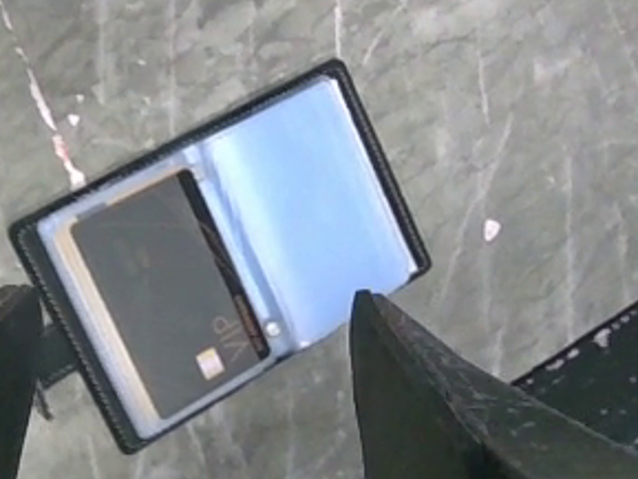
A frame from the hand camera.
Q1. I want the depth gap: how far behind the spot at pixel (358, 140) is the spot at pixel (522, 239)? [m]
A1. 0.056 metres

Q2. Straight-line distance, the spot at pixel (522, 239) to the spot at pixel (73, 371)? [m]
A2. 0.222 metres

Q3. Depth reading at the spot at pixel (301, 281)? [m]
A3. 0.364 metres

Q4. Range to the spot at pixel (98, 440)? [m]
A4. 0.337 metres

